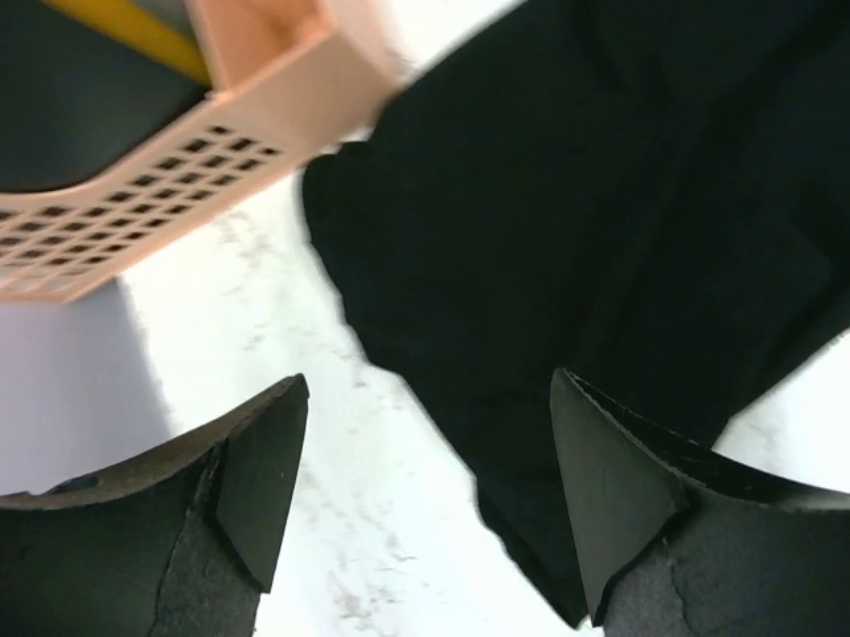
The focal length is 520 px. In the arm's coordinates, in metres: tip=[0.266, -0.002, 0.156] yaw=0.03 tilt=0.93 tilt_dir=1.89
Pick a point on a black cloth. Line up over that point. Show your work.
Black cloth: at (603, 195)
Going straight down, the gripper lands at: (521, 353)
Gap right in the picture ≈ 0.041 m
Gap up in the picture ≈ 0.079 m
Picture right, in the arm's axes = (cos(yaw), sin(yaw)) = (cos(0.03), sin(0.03)) = (1.000, 0.030)
Picture up, in the arm's axes = (-sin(yaw), cos(yaw)) = (-0.030, 1.000)
Move = gap right · picture right + gap up · picture up = 0.041 · (1.000, 0.030) + 0.079 · (-0.030, 1.000) = (0.039, 0.080) m
New position = tip + move = (0.266, -0.002) + (0.039, 0.080) = (0.305, 0.078) m
Distance to move = √(0.039² + 0.080²) = 0.089 m
Already lined up (within 0.02 m)? 0.089 ≥ 0.02, so no
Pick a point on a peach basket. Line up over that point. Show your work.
Peach basket: at (302, 69)
Going straight down, the gripper lands at: (521, 353)
Gap right in the picture ≈ -0.089 m
Gap up in the picture ≈ 0.136 m
Picture right, in the arm's axes = (cos(yaw), sin(yaw)) = (cos(0.03), sin(0.03)) = (1.000, 0.030)
Picture up, in the arm's axes = (-sin(yaw), cos(yaw)) = (-0.030, 1.000)
Move = gap right · picture right + gap up · picture up = -0.089 · (1.000, 0.030) + 0.136 · (-0.030, 1.000) = (-0.093, 0.133) m
New position = tip + move = (0.266, -0.002) + (-0.093, 0.133) = (0.173, 0.131) m
Distance to move = √((-0.093)² + 0.133²) = 0.162 m
Already lined up (within 0.02 m)? 0.162 ≥ 0.02, so no
